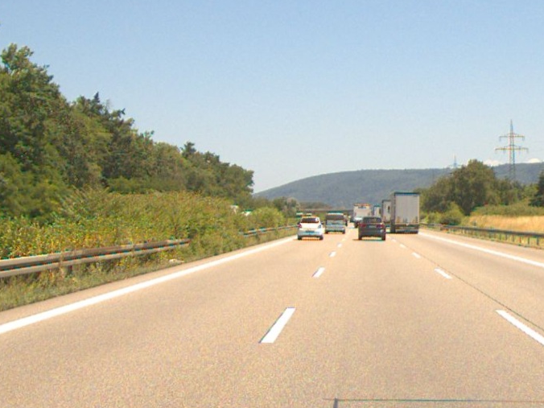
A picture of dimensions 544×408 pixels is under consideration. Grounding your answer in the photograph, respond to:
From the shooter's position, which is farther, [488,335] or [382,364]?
[488,335]

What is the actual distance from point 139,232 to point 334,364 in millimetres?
24584

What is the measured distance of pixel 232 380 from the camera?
486 inches

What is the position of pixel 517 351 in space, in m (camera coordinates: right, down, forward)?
(2.87, 1.64, 15.02)

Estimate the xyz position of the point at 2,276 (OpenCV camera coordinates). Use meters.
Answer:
(-4.64, 1.19, 22.96)

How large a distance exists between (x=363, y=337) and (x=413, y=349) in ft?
5.38

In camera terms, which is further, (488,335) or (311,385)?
(488,335)

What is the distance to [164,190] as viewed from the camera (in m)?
51.3

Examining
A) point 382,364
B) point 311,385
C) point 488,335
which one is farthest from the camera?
point 488,335

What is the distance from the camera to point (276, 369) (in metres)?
13.1

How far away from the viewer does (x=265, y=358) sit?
46.6ft

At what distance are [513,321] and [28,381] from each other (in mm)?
9125

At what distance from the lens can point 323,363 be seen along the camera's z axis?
13.8m

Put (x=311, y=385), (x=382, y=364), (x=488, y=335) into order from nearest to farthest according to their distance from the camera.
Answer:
(x=311, y=385) → (x=382, y=364) → (x=488, y=335)

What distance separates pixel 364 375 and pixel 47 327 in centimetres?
680

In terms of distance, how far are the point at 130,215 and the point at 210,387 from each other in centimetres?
2838

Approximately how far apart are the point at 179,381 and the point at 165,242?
96.8 ft

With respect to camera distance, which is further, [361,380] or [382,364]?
[382,364]

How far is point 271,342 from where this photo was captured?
16.0m

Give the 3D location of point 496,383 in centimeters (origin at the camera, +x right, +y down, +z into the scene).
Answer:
(211, 161, 1204)

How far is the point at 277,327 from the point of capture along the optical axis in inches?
708

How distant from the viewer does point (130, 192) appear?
1734 inches

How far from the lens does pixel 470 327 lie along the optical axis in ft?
59.7
